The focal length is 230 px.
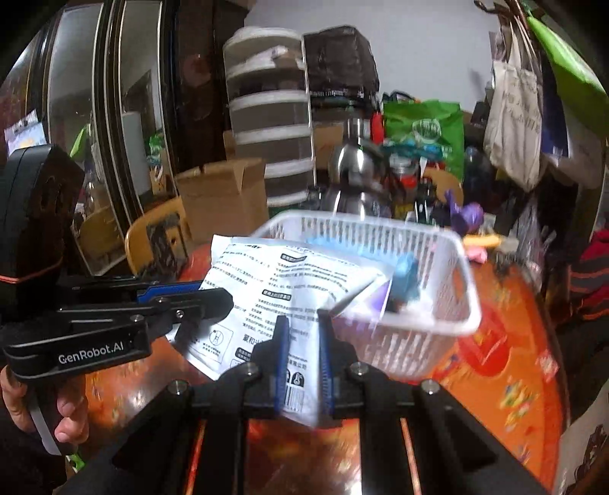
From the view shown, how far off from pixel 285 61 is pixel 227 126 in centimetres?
77.0

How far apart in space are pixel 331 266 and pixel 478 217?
548mm

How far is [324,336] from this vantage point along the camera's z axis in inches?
4.06

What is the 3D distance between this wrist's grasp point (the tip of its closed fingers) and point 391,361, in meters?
0.164

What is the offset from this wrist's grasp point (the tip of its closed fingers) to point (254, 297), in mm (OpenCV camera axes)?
(-30, -14, 15)

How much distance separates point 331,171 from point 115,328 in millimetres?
446

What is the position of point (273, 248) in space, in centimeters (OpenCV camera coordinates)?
(-2.0, -0.9, 16.4)

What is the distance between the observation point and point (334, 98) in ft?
2.615

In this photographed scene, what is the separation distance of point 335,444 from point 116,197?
3.317ft

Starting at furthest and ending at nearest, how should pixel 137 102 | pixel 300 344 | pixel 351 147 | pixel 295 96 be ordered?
pixel 137 102 → pixel 295 96 → pixel 351 147 → pixel 300 344

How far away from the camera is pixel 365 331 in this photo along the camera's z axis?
0.213 metres

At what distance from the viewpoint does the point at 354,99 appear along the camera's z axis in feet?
2.583

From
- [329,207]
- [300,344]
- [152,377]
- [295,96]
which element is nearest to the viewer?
[300,344]

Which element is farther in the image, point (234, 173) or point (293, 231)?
point (234, 173)

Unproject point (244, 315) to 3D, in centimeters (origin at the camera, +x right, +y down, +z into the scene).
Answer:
(-3.5, 3.3, 13.9)

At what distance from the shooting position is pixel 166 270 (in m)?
0.466

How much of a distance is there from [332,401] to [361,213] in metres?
0.390

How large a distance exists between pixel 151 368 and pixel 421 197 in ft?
2.274

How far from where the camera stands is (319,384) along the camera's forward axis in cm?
10.2

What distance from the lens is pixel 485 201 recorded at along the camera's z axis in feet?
2.587

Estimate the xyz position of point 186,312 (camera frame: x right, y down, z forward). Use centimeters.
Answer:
(-6.4, 2.8, 11.7)

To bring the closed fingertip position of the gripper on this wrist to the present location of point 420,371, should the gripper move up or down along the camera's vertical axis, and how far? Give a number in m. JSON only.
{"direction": "down", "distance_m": 0.093}

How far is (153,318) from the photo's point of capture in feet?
0.308

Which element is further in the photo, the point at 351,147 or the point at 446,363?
the point at 351,147

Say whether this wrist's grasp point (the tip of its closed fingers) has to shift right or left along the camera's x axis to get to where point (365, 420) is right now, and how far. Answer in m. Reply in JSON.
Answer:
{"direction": "right", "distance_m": 0.018}

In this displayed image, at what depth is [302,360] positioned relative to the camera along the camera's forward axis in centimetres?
11.1
